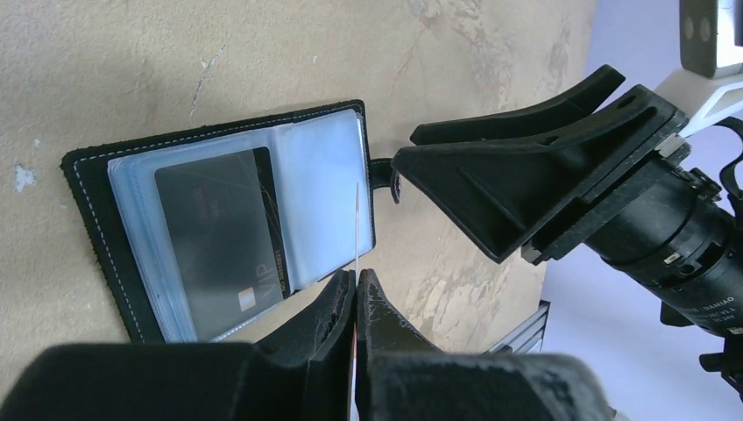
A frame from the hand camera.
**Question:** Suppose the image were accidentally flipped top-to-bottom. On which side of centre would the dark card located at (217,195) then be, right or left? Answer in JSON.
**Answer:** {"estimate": "left"}

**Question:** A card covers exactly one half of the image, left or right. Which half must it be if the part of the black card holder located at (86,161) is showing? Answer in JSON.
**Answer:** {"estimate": "right"}

